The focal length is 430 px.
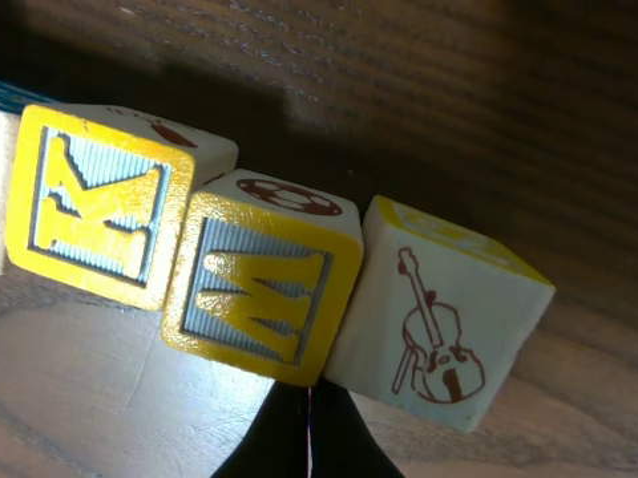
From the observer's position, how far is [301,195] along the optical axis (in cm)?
8.6

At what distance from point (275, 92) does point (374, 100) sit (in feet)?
0.070

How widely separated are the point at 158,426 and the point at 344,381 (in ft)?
0.233

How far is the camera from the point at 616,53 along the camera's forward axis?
0.089 meters

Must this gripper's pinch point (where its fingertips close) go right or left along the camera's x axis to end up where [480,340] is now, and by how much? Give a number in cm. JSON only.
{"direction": "right", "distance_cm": 3.1}

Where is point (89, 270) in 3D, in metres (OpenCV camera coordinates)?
(-0.040, 0.005, 0.073)

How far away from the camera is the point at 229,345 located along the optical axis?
0.243ft

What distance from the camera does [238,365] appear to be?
2.95 inches

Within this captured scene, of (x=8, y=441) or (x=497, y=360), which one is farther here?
(x=8, y=441)

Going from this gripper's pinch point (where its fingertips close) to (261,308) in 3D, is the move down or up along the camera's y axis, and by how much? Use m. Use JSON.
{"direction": "up", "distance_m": 0.023}

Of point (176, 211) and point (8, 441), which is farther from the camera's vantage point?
point (8, 441)

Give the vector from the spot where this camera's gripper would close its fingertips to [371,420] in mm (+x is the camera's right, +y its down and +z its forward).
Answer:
(18, 13, 20)

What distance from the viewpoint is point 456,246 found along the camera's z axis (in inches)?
2.91

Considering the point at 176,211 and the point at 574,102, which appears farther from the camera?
the point at 574,102

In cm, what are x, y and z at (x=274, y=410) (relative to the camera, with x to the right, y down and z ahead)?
(-0.7, 2.8, 7.1)

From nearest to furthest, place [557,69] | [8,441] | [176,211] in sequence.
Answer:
[176,211] < [557,69] < [8,441]

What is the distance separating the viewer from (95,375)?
0.116 metres

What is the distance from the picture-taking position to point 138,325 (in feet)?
0.365

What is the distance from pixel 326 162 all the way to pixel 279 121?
0.014 metres

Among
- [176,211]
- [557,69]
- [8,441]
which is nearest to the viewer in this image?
[176,211]

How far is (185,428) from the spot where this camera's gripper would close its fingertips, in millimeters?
45

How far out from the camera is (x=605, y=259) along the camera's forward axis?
10.0cm

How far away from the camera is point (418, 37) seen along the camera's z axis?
0.294ft

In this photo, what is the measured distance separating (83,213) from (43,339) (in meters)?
0.064

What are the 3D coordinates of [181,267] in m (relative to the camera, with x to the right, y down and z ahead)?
(-0.023, 0.005, 0.071)

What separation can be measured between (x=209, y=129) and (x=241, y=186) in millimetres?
26

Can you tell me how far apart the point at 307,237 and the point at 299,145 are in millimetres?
35
